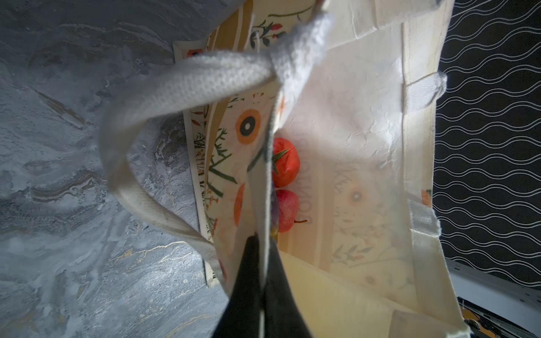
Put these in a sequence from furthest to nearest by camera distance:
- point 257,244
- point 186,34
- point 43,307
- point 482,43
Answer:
1. point 482,43
2. point 186,34
3. point 43,307
4. point 257,244

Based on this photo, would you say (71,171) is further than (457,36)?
No

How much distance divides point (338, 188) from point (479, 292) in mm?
379

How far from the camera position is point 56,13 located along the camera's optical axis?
21.4 cm

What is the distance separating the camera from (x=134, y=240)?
25.4cm

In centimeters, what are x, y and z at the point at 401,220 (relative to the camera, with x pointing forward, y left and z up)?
(22.5, -16.2, -6.9)

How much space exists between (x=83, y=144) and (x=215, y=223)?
0.689ft

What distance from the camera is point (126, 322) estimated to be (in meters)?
0.248

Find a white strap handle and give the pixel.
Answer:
(163, 96)

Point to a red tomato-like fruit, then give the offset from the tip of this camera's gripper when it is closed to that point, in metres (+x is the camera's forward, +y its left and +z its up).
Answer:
[285, 162], offset (0.183, -0.029, 0.047)

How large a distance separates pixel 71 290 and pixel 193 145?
8.40 inches

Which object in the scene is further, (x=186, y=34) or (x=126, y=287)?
(x=186, y=34)

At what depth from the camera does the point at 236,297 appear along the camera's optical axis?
63 millimetres

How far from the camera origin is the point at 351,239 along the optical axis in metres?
0.248

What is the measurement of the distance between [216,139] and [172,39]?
0.724 ft

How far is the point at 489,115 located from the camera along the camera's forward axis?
51.8 cm

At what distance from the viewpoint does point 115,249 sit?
24.3 cm

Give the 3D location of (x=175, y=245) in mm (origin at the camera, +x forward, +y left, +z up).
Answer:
(285, 136, -122)

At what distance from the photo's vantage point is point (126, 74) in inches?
9.92
